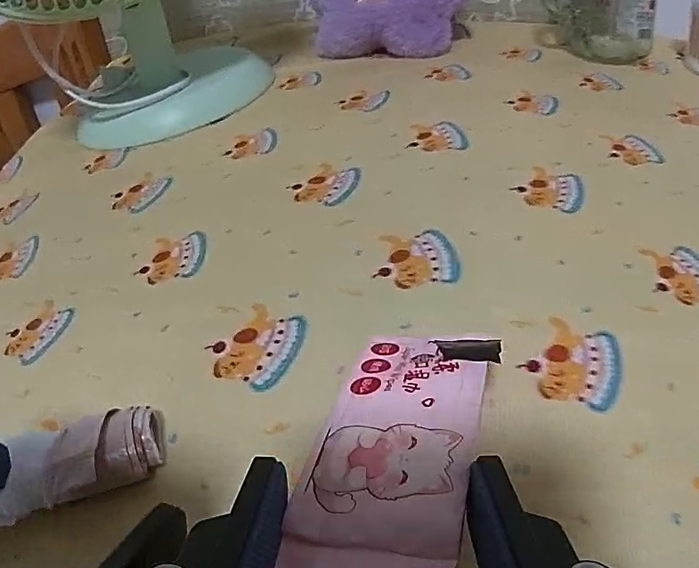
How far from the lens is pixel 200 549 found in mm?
85

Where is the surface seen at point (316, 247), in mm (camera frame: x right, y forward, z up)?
(-15, 249, 17)

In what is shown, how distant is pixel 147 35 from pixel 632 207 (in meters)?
0.368

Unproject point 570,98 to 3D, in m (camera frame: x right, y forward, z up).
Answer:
(0.154, 0.352, 0.135)

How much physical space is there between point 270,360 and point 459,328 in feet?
0.233

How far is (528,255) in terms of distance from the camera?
0.228 m

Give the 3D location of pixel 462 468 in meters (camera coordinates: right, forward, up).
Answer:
(0.025, 0.115, -0.041)

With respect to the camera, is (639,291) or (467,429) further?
(639,291)

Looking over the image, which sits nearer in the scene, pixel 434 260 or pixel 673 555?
pixel 673 555

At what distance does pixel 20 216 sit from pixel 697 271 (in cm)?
39.9

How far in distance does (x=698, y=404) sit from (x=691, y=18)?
404mm

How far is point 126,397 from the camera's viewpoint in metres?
0.196

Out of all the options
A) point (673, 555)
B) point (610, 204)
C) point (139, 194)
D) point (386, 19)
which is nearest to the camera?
point (673, 555)

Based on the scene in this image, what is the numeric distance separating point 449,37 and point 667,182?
0.250 metres

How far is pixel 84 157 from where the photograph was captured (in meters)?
0.383

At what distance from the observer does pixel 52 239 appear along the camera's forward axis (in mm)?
296

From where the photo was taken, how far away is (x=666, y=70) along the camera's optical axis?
15.71 inches

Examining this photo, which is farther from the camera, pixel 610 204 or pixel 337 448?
pixel 610 204

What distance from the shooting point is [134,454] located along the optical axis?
159 millimetres

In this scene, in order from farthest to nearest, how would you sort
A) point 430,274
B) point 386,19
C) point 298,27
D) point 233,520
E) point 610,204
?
1. point 298,27
2. point 386,19
3. point 610,204
4. point 430,274
5. point 233,520

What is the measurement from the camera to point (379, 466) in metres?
0.121

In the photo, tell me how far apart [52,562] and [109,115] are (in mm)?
340

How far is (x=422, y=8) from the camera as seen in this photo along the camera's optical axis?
411mm
